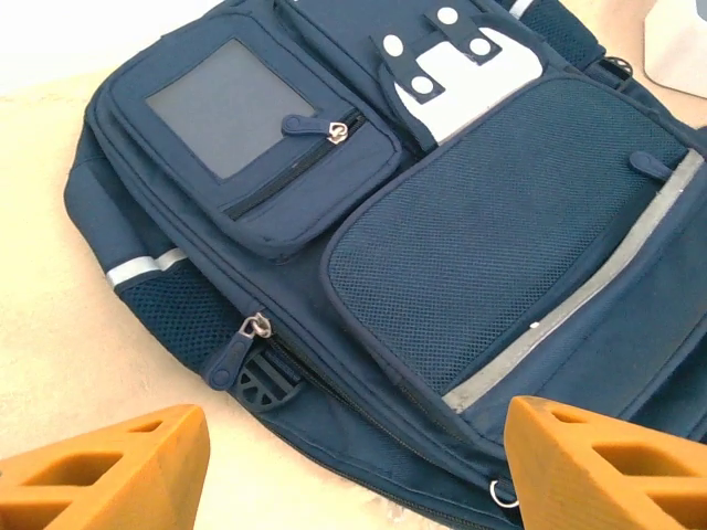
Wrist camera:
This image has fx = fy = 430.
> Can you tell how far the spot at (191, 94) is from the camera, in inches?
Close to 9.9 in.
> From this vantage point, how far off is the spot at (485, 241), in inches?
8.4 in from the camera.
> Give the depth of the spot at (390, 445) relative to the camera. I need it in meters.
Its depth is about 0.195 m.
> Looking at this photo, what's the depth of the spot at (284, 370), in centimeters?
It's roughly 20.5 cm from the lens.
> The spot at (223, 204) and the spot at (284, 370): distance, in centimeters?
The distance is about 8.8 cm.
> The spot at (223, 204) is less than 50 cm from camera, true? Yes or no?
Yes.
